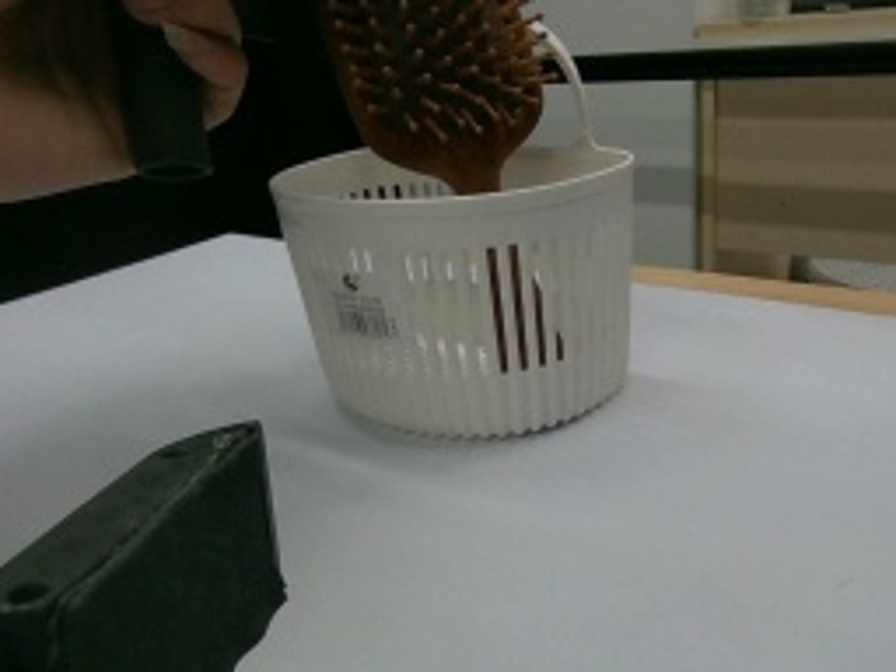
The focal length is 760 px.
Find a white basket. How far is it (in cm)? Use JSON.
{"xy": [463, 288], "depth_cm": 28.2}
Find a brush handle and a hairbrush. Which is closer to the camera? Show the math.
Brush handle: at (155, 78), depth ≈ 24.3 cm
Hairbrush: at (432, 57), depth ≈ 29.7 cm
Compare the depths: 24.3 < 29.7
Closer to the camera: brush handle
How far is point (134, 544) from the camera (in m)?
0.069
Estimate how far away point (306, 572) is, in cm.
24.6
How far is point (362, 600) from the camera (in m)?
0.233
